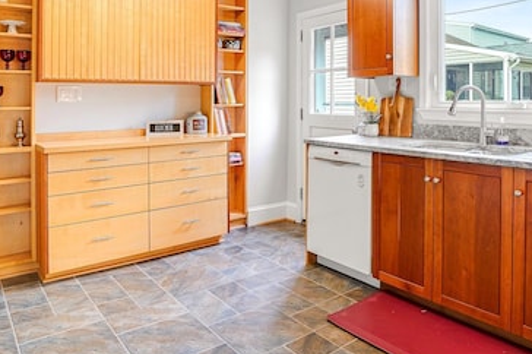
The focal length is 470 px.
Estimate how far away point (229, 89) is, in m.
4.574
